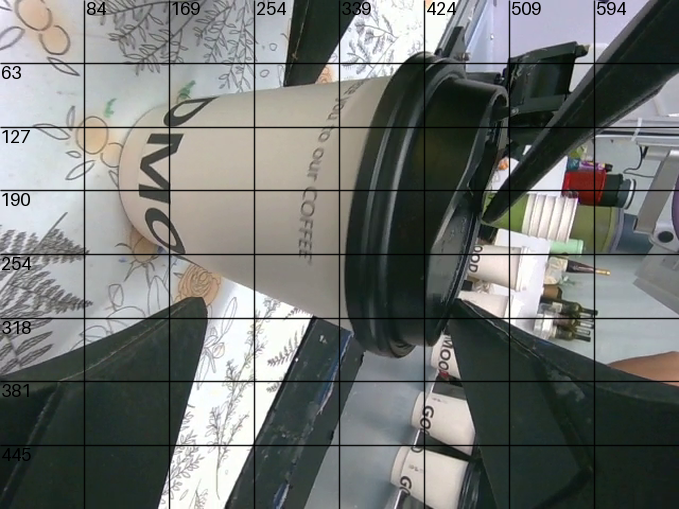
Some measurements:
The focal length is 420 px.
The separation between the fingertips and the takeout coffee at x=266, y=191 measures 6 cm.
